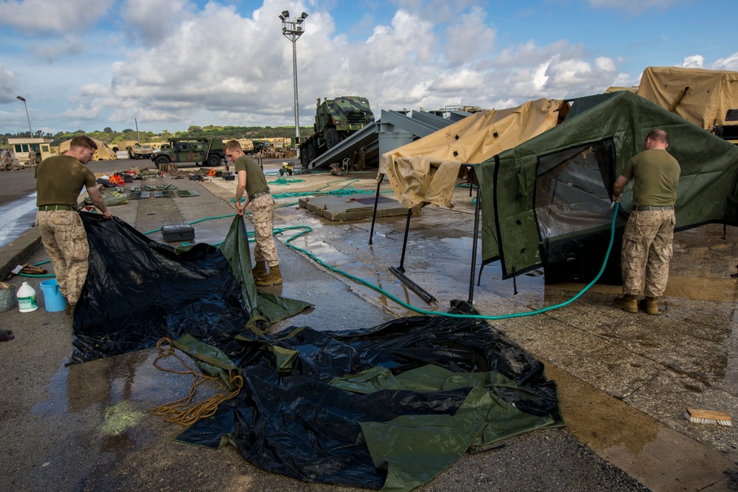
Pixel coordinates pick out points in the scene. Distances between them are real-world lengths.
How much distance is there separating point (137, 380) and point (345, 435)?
1821 millimetres

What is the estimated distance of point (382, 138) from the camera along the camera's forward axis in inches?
600

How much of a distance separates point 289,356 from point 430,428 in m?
1.18

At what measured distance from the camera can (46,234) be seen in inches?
178

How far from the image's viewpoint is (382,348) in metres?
3.63

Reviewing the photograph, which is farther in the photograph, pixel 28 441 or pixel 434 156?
pixel 434 156

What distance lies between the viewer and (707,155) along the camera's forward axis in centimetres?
519

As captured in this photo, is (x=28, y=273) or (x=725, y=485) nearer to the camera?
(x=725, y=485)

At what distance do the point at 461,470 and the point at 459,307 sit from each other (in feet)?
6.79

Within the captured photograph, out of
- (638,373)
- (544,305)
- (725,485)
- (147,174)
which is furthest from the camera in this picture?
(147,174)

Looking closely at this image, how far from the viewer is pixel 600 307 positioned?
474 cm

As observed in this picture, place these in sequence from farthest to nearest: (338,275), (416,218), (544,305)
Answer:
(416,218) > (338,275) > (544,305)

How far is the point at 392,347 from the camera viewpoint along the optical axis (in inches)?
143

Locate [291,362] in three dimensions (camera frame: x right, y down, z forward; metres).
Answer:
(-0.55, 0.83, 3.28)

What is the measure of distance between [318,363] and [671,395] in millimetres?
2452

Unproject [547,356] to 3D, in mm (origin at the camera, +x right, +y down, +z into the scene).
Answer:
(1445, 895, 3697)

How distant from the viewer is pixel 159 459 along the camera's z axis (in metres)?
2.57

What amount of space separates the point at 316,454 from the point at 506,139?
4.21m

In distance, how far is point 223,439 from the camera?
2644mm

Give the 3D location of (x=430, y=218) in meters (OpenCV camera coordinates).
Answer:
(1.36, -0.61, 10.00)

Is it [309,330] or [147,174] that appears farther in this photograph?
[147,174]

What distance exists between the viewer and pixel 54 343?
4093mm

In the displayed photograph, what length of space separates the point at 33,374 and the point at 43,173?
204 centimetres
